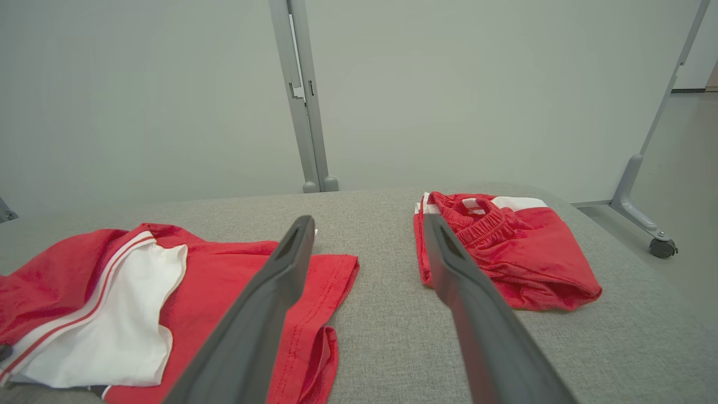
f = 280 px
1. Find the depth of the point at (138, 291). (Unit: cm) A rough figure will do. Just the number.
23
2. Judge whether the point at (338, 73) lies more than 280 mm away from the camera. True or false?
True.
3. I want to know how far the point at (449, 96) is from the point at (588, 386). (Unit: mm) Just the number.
638
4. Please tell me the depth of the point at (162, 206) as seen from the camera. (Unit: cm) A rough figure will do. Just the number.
46
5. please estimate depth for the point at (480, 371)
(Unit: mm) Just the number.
61
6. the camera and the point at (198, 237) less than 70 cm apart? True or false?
True.
